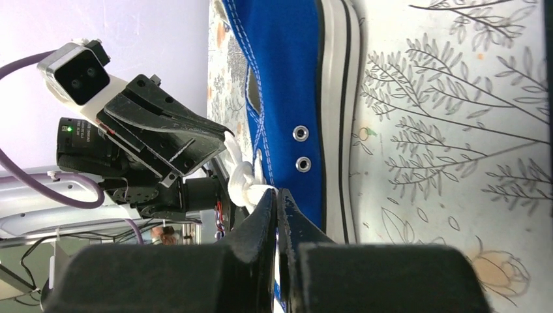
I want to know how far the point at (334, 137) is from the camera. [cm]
roughly 16 cm
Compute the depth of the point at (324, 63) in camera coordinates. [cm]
roughly 15 cm
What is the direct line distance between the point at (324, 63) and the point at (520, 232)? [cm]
roughly 11 cm
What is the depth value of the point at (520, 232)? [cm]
roughly 10 cm
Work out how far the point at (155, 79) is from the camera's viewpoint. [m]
roughly 0.30 m
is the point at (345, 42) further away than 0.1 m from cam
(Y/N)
Y
